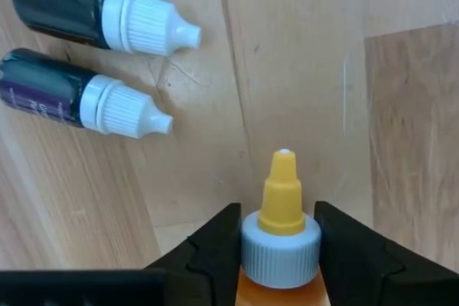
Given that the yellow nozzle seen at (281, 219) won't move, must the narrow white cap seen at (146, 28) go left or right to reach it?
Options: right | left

right

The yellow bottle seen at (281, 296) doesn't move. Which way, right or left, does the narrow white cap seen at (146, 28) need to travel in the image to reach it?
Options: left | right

right

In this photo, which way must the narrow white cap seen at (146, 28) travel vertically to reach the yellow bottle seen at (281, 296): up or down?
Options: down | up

down

